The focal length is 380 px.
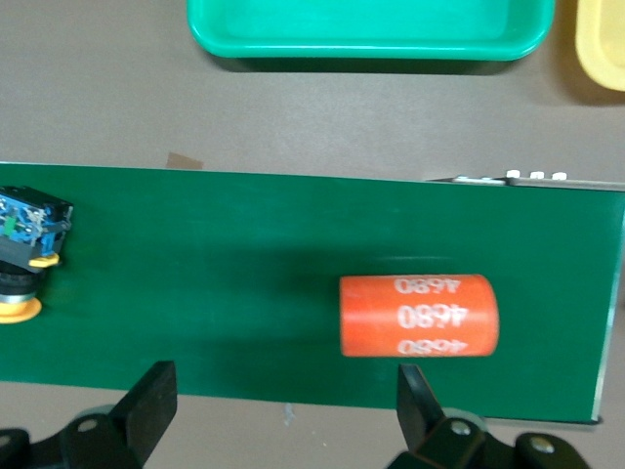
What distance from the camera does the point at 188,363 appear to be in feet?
0.816

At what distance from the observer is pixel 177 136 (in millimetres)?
301

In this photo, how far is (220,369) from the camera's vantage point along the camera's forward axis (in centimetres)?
24.8

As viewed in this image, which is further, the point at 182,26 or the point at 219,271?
the point at 182,26

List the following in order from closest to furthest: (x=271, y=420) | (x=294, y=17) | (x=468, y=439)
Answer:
1. (x=468, y=439)
2. (x=294, y=17)
3. (x=271, y=420)

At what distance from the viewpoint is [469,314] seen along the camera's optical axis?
7.99 inches

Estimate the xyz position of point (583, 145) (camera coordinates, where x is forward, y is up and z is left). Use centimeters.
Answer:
(28.4, 6.9, -20.4)

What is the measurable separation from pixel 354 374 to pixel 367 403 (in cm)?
2.1

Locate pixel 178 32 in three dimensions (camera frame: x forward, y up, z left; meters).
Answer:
(0.291, 0.158, 0.106)

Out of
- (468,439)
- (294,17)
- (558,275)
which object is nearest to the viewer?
(468,439)

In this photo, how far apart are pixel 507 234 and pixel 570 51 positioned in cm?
16.0

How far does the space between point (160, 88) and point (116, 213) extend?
0.117 metres

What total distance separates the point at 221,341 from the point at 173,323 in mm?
33

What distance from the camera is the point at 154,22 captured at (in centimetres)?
29.1

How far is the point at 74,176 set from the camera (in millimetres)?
237

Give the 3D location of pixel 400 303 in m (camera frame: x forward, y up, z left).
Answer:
(0.205, -0.036, -0.047)

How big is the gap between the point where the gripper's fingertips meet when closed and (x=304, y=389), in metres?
0.092

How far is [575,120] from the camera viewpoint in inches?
11.12

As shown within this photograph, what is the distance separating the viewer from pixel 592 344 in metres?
0.239

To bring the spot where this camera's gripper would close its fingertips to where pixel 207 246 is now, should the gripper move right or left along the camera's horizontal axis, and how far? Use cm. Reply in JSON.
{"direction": "left", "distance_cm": 5.7}

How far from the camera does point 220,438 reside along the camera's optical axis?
33.1 centimetres

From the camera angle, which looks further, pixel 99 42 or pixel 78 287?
pixel 99 42

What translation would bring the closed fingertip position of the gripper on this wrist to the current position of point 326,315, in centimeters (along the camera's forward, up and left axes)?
(7.7, 0.9, -1.8)

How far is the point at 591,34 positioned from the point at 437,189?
0.507 feet

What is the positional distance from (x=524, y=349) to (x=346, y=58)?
0.787ft

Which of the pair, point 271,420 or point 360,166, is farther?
point 271,420

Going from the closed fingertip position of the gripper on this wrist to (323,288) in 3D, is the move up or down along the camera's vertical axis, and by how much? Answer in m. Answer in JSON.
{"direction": "up", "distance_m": 0.027}
